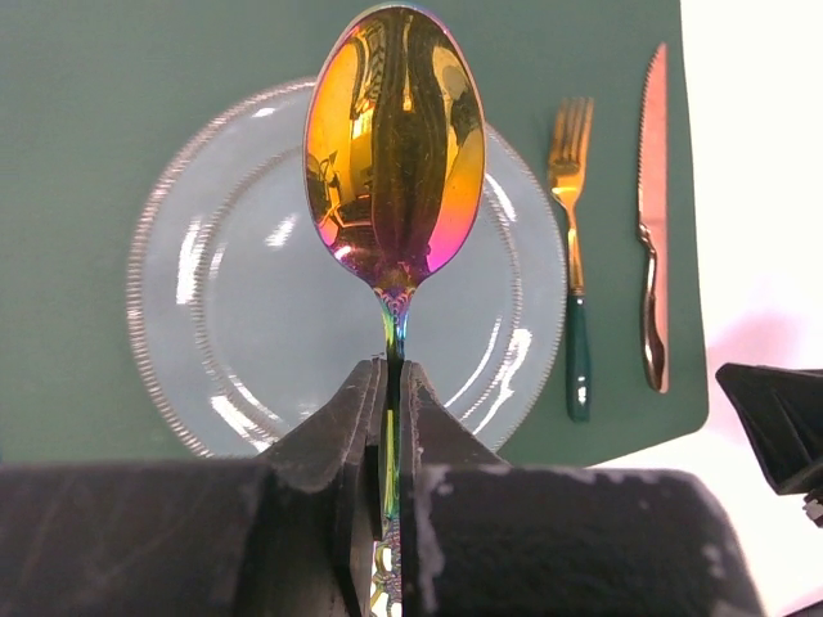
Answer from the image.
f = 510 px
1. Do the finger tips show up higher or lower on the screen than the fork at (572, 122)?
Lower
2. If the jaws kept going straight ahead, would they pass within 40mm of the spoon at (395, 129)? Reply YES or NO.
NO
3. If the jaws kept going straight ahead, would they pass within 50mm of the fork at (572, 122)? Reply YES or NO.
NO
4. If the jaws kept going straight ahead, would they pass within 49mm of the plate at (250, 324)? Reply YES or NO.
NO
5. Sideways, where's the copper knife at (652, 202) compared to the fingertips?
Right: 148mm
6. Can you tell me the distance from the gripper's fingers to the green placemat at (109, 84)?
198mm
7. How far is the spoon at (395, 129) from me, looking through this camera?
115mm
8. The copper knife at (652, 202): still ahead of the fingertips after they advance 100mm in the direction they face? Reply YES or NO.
YES
